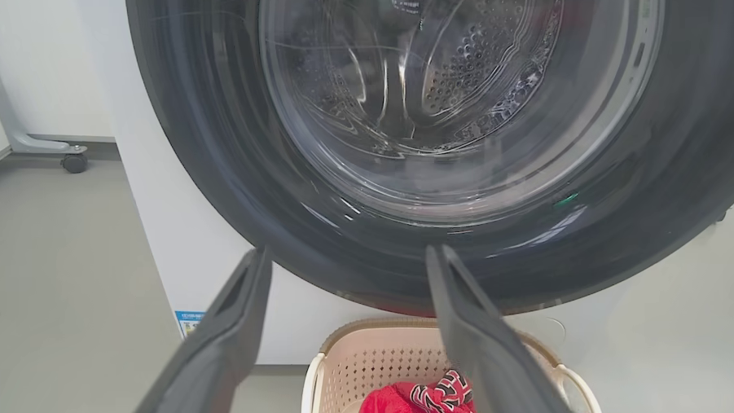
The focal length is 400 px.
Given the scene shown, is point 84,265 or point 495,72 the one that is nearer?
point 495,72

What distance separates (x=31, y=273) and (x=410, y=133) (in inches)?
29.61

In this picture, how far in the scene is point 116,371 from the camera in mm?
547

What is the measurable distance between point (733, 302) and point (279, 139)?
3.114ft

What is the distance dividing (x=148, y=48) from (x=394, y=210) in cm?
27.0

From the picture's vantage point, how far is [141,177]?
1.335 feet

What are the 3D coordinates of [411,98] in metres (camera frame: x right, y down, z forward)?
(0.046, -0.109, 0.409)

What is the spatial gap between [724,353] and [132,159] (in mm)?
951

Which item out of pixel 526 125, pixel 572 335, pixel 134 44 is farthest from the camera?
pixel 572 335

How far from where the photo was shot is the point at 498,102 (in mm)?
409

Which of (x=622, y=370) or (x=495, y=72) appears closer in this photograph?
(x=495, y=72)

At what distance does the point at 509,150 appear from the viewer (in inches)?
16.62

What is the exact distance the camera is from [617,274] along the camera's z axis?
0.37 metres

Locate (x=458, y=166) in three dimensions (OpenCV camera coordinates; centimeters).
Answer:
(9.8, -4.2, 43.3)

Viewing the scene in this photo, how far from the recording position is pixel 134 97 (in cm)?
36.1

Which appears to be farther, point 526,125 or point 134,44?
point 526,125

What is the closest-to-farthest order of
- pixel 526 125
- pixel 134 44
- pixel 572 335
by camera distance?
1. pixel 134 44
2. pixel 526 125
3. pixel 572 335

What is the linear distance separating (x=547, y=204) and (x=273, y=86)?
0.29 metres

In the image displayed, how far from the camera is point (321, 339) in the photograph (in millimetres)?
548

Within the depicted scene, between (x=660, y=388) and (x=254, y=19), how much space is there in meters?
0.76

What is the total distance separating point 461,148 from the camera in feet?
1.41

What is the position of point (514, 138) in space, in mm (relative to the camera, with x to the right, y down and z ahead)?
(152, -70, 418)

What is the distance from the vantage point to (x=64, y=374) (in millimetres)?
533
